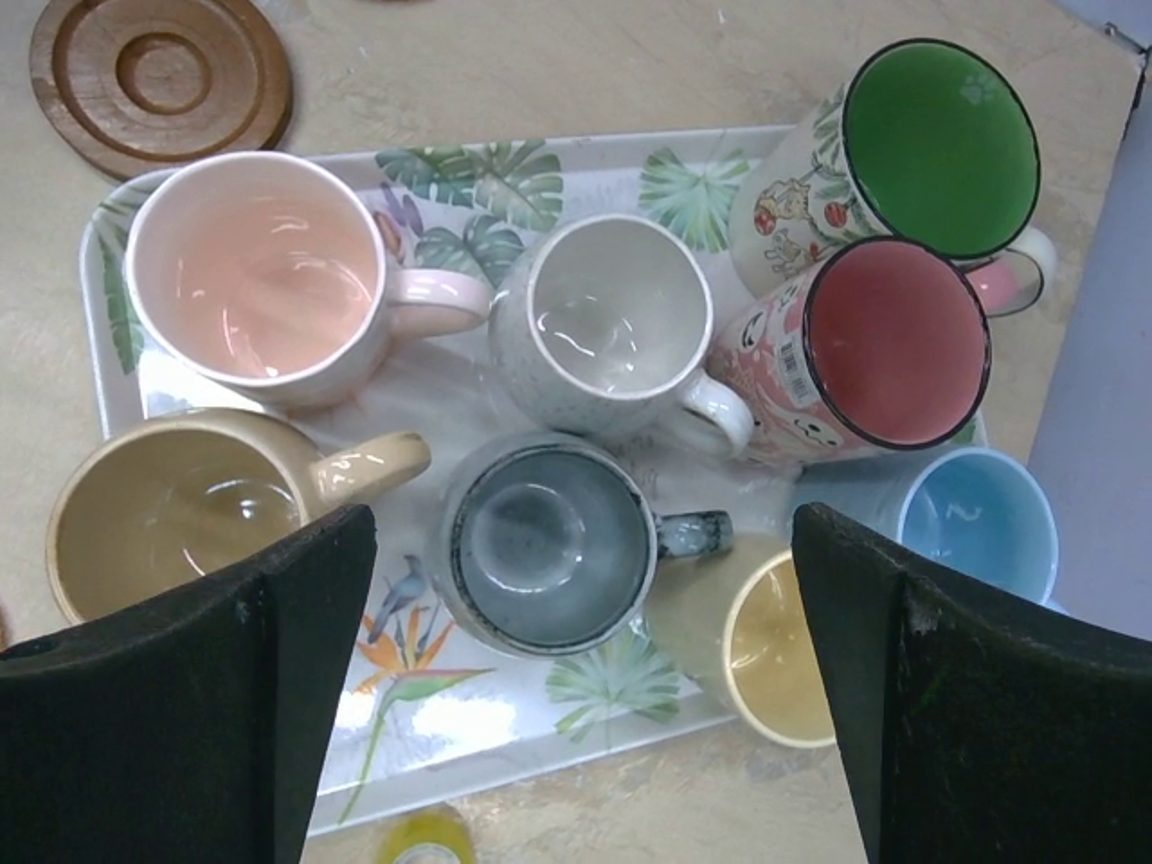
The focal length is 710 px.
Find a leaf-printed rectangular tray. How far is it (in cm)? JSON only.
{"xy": [441, 719], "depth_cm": 33.7}
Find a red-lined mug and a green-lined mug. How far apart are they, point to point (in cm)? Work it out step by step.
Red-lined mug: pixel (861, 359), depth ≈ 34.6 cm
Green-lined mug: pixel (922, 152), depth ≈ 35.5 cm
Difference in the image plane ≈ 11.2 cm
Depth difference = 35.5 − 34.6 = 0.9 cm
Distance = √(difference in the image plane² + depth difference²) = √(11.2² + 0.9²) = 11.2 cm
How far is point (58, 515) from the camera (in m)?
0.230
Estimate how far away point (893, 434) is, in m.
0.290
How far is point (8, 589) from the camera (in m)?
0.305
